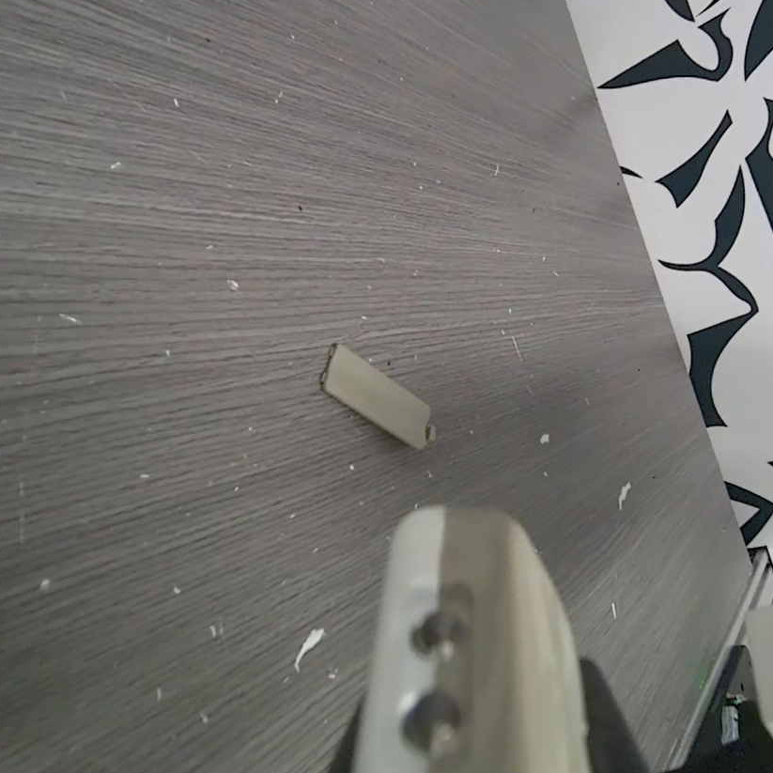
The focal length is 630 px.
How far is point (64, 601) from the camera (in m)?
0.168
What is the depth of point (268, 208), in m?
0.270
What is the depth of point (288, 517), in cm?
23.2
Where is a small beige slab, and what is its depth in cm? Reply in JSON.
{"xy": [356, 383], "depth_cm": 27.7}
